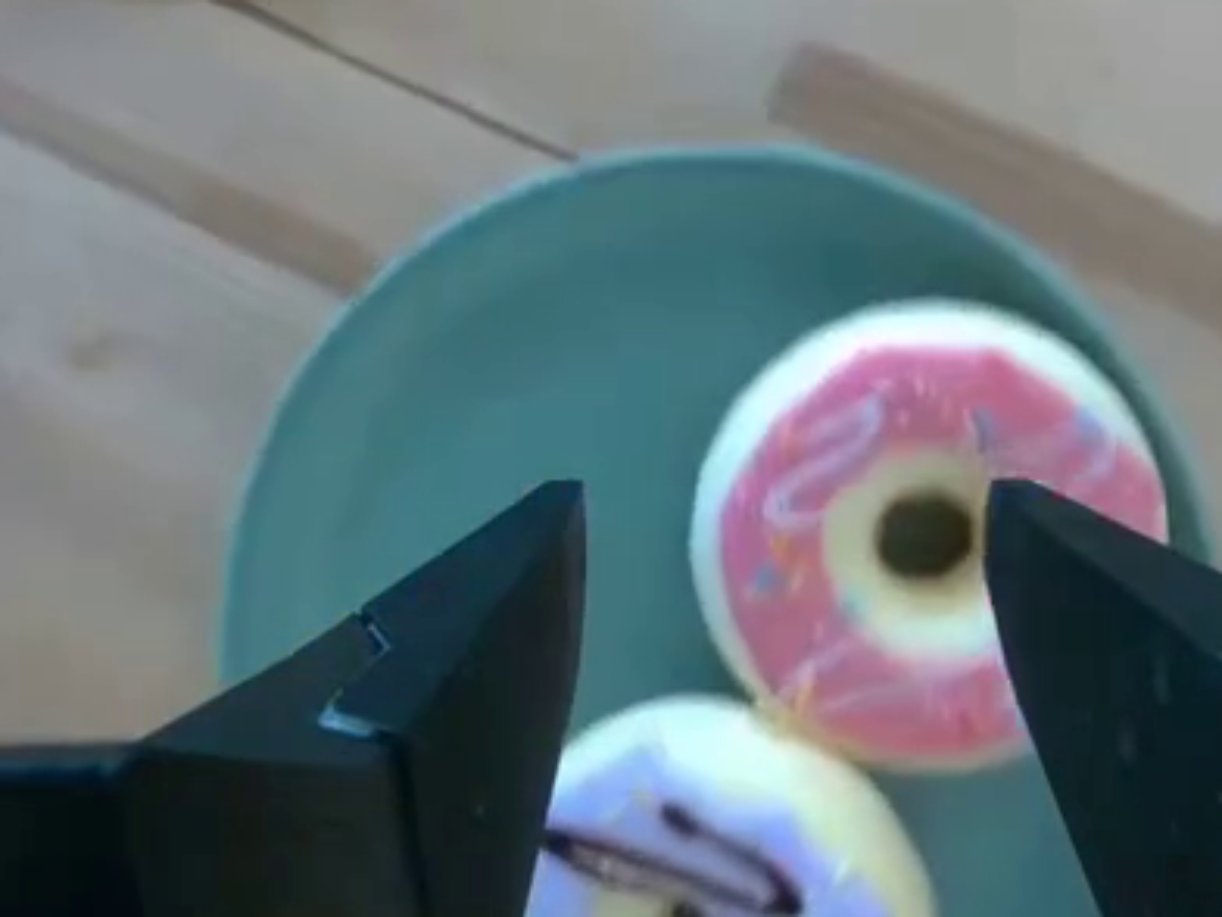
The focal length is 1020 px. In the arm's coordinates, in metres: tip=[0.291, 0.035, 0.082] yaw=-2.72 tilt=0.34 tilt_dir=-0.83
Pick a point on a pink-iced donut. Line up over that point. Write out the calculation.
Pink-iced donut: at (927, 547)
Spot straight below the gripper: (816, 465)
Error right in the picture ≈ 0.020 m
Error up in the picture ≈ -0.018 m
Picture right, in the arm's axes = (cos(yaw), sin(yaw)) = (cos(-2.72), sin(-2.72)) = (-0.912, -0.409)
Picture up, in the arm's axes = (-sin(yaw), cos(yaw)) = (0.409, -0.912)
Move = error right × picture right + error up × picture up = 0.020 × (-0.912, -0.409) + (-0.018) × (0.409, -0.912) = (-0.026, 0.008) m
Target = tip + move = (0.291, 0.035) + (-0.026, 0.008) = (0.265, 0.043) m
Distance to move = √((-0.026)² + 0.008²) = 0.027 m
Lined up to begin with (within 0.02 m)? 0.027 ≥ 0.02, so no
